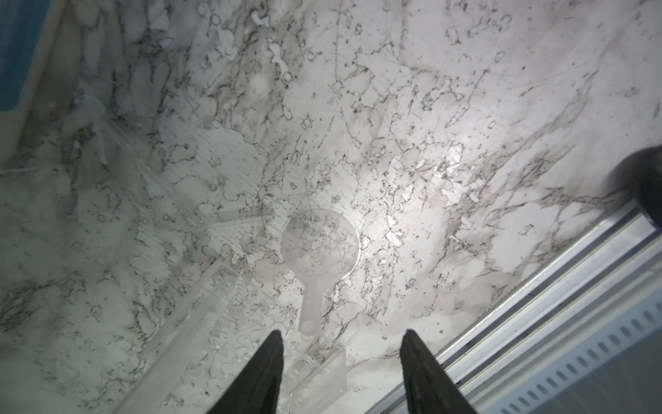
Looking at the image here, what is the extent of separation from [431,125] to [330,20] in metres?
0.08

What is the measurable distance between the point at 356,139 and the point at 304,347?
0.568 ft

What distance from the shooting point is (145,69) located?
0.14 m

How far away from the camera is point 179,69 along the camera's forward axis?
13.9cm

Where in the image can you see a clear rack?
[322,366]

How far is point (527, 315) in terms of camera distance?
0.20 metres

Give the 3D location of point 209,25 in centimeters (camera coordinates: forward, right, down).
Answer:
(13.2, -7.5, -10.0)

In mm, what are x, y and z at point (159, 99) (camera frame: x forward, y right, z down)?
(143, -112, -66)

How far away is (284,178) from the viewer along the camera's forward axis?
0.16m

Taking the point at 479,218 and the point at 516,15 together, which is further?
the point at 479,218

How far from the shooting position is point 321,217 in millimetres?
169

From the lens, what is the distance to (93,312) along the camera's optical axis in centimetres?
19.3

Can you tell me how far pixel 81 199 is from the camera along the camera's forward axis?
0.16 m

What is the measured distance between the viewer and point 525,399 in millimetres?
232

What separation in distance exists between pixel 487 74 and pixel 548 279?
16.2cm

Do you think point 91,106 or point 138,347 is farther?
point 138,347

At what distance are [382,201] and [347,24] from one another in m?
0.10

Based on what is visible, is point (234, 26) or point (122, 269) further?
point (122, 269)
